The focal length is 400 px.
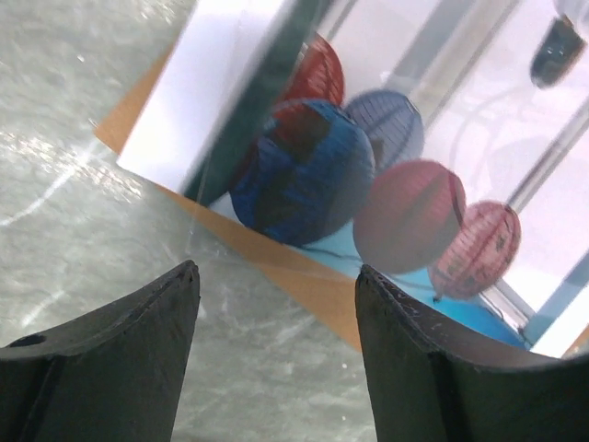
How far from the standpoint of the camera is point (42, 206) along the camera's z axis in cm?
16.7

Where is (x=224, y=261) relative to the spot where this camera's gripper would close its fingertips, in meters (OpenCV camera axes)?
(-0.028, 0.001, 0.045)

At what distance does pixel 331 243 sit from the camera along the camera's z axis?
19.9 centimetres

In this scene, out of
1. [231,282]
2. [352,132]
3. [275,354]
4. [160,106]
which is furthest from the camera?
[275,354]

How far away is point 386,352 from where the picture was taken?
0.100m

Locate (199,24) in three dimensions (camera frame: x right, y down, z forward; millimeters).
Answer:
(-36, -75, 151)

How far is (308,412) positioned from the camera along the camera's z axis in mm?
247

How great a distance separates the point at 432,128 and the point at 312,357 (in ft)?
0.463

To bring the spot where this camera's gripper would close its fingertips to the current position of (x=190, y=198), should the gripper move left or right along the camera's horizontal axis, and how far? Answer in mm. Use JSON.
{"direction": "left", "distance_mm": 39}

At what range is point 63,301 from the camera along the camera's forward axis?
7.29 inches

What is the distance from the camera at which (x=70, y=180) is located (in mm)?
165

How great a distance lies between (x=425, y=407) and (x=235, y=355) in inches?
6.42

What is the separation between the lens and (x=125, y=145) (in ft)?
0.536

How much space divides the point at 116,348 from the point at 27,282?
0.432 feet

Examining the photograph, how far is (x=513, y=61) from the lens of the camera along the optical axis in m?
0.183

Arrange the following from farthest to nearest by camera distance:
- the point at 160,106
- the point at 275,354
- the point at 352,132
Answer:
1. the point at 275,354
2. the point at 352,132
3. the point at 160,106

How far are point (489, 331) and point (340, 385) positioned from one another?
0.322 feet

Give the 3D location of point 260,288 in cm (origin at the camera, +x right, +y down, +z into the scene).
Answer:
(-1.7, 3.5, 20.5)

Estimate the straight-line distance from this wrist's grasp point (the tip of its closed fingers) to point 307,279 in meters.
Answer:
0.060

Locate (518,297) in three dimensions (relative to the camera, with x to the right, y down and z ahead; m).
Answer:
(0.137, 0.047, 0.240)

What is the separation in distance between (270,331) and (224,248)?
5.7 centimetres

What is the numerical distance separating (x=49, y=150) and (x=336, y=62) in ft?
0.403

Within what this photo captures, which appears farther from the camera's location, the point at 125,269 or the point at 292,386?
the point at 292,386

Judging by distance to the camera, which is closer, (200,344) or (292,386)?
(200,344)

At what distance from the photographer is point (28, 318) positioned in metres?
0.185

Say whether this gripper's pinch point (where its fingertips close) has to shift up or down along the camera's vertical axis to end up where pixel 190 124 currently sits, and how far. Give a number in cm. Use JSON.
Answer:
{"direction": "up", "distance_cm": 5.8}

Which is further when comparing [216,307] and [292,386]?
[292,386]
